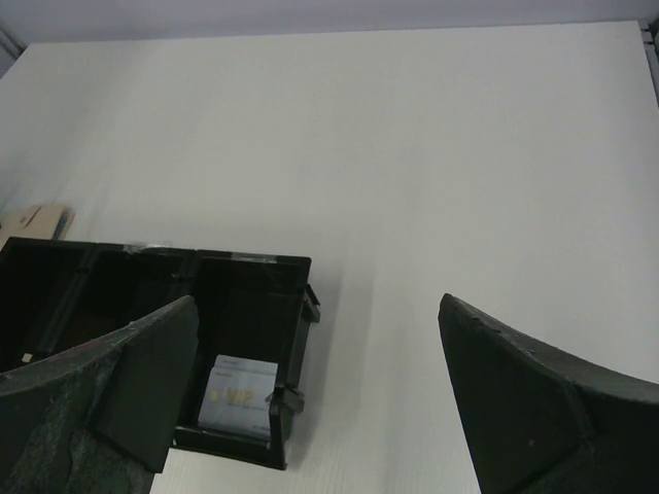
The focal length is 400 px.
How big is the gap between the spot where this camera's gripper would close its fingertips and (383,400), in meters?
0.265

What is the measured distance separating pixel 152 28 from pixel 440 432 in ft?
2.710

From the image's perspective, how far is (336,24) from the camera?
0.678 m

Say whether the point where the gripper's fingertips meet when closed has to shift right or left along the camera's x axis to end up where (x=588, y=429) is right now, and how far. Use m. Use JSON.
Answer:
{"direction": "right", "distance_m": 0.047}

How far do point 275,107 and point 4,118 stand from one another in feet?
1.670

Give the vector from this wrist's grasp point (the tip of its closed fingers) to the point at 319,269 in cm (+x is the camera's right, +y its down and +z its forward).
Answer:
(-0.7, 0.1, 30.9)

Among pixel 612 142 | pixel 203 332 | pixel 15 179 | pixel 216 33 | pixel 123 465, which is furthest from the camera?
pixel 216 33

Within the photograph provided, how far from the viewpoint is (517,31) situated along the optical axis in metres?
0.603

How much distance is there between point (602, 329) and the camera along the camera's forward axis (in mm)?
377

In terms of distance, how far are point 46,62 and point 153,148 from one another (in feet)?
1.325

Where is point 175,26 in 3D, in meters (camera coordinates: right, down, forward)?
(-0.285, -0.415, 0.739)

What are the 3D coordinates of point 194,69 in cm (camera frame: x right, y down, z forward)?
(-23.3, -31.1, 68.9)

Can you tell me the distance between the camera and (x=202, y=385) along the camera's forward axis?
0.411 m

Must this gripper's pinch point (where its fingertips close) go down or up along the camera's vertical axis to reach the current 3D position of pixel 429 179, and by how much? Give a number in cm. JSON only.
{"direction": "up", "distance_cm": 10.7}

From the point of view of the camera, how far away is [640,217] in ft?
1.394

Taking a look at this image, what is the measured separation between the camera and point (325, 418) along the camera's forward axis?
0.379 metres

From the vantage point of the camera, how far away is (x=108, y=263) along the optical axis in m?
0.435

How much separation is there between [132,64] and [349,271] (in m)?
0.596

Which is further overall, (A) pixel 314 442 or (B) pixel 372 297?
(B) pixel 372 297

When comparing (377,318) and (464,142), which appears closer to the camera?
(377,318)

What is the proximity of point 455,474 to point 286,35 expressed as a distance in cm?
69.0

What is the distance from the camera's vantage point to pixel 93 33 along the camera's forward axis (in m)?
0.789

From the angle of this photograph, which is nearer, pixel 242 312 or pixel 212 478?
pixel 212 478

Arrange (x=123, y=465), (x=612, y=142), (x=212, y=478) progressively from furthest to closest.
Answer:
(x=612, y=142), (x=212, y=478), (x=123, y=465)

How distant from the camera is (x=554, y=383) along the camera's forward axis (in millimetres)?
76

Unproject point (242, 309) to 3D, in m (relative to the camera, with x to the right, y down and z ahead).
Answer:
(-0.096, 0.065, 0.447)

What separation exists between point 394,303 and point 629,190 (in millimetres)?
292
